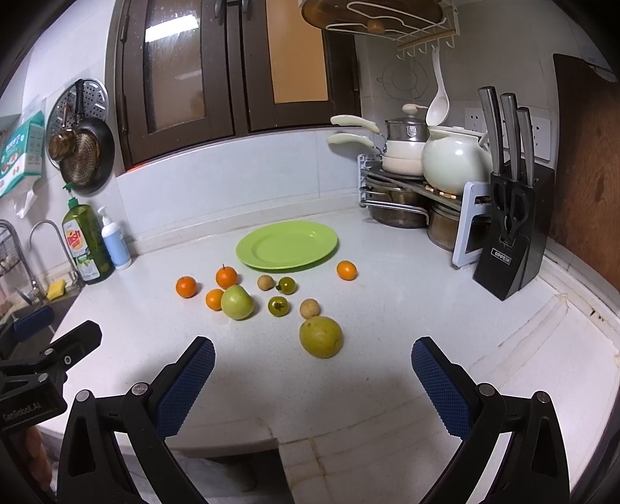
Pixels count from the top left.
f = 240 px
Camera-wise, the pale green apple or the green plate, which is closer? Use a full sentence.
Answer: Looking at the pale green apple and the green plate, the camera sits closer to the pale green apple.
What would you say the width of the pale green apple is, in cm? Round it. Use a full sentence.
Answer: Side to side, the width of the pale green apple is about 5 centimetres.
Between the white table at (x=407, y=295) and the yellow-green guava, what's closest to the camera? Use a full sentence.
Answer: Of the white table and the yellow-green guava, the camera is closer to the yellow-green guava.
